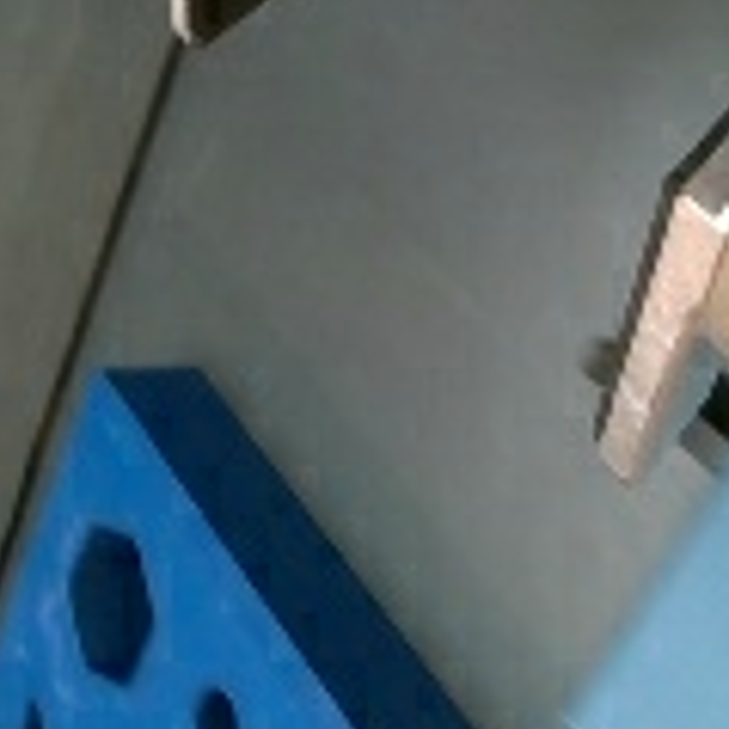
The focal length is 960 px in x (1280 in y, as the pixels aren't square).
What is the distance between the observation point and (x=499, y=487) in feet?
1.000

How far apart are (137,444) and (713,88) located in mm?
198

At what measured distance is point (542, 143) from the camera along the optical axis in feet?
0.973

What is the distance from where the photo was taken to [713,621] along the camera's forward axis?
0.584ft

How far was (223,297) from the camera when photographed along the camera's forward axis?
36.6 centimetres

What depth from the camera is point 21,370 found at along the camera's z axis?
40.3 cm

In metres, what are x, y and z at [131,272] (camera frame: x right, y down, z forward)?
(-0.096, -0.028, 0.393)

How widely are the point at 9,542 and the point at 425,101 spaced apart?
0.250 meters

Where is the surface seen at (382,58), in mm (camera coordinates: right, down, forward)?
(6, -78, 327)

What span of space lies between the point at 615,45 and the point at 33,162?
224 millimetres

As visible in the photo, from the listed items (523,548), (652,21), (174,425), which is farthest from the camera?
(174,425)

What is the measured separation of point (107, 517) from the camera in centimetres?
32.9

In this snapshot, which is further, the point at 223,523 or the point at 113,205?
the point at 113,205

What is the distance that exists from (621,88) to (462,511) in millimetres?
110

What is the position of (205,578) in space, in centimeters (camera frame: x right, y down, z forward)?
(-5.1, 5.1, 30.5)

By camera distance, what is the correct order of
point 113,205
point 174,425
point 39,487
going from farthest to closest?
point 39,487, point 113,205, point 174,425

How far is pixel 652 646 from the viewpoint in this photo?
0.178 m

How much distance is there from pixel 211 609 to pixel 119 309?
0.131 metres

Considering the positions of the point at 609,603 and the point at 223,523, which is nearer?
the point at 609,603

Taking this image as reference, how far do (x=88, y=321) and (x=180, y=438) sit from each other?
0.098 metres

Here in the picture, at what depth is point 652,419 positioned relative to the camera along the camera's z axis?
0.130m

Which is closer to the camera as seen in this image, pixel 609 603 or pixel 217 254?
pixel 609 603

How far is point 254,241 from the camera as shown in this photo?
0.358 m
